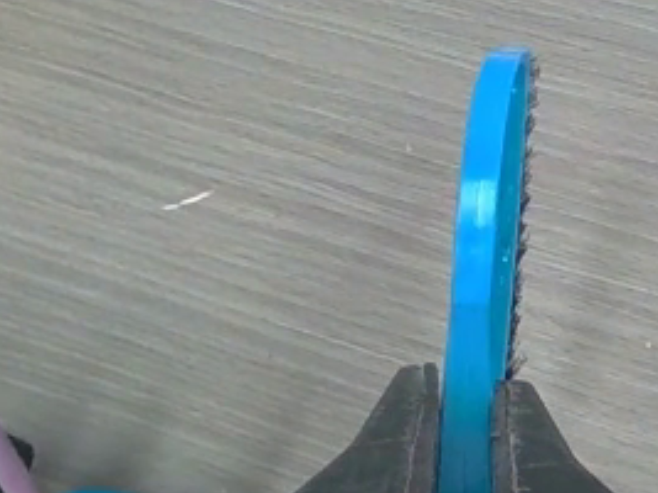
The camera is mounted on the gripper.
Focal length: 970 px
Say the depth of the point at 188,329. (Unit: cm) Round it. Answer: ~47 cm
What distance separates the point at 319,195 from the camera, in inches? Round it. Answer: ~19 in
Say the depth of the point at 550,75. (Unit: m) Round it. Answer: ~0.48 m
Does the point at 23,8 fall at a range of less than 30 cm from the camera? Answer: nope
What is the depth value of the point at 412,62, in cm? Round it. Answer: ~50 cm
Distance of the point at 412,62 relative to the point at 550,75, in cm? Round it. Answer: ~7 cm
